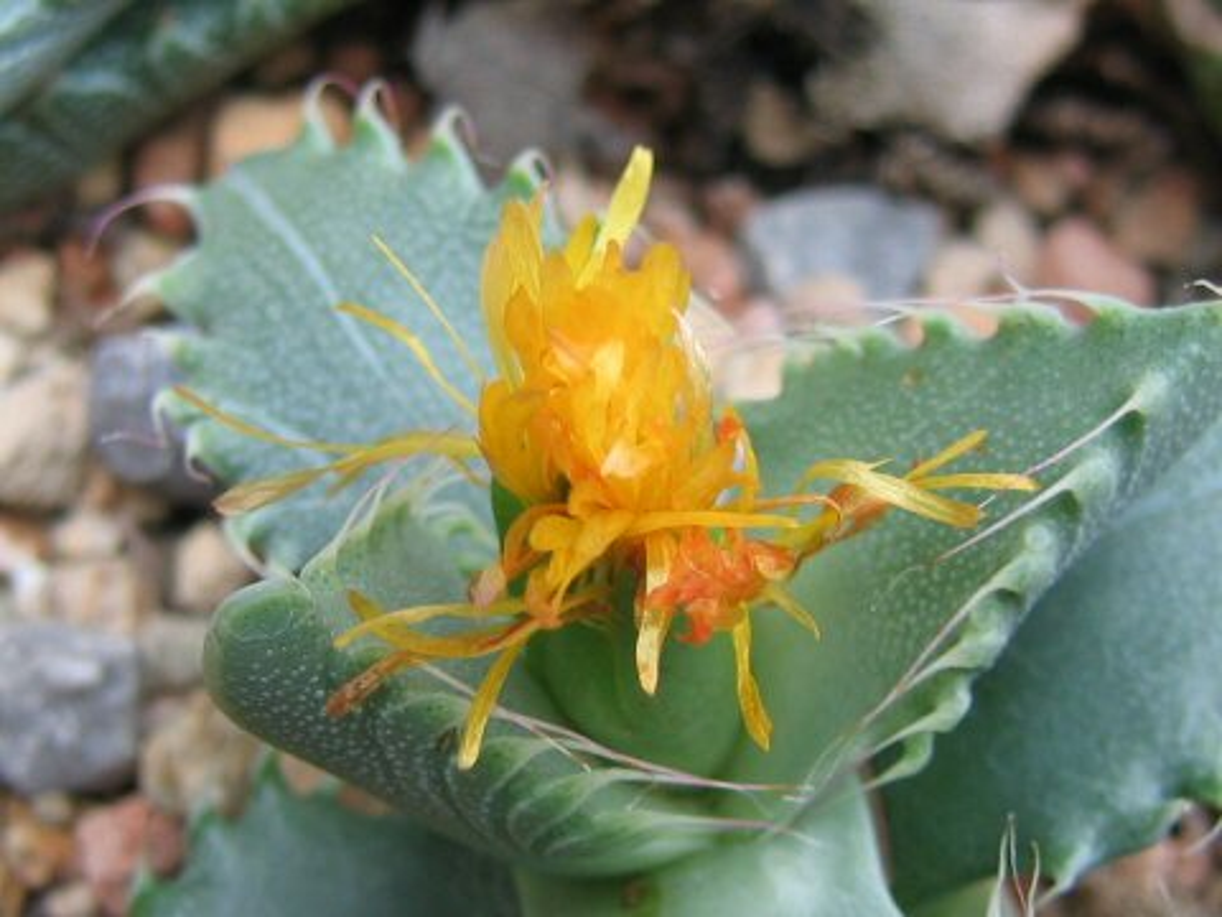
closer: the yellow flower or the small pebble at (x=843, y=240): yellow flower
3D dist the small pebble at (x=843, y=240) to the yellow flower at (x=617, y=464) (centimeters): 7.6
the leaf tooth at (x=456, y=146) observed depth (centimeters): 15.5
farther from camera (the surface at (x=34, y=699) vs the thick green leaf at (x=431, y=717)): surface at (x=34, y=699)
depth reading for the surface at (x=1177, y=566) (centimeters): 14.1
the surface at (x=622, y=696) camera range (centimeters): 13.0
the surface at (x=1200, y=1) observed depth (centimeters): 18.6
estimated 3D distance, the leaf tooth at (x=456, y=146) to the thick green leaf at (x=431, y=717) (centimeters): 4.6
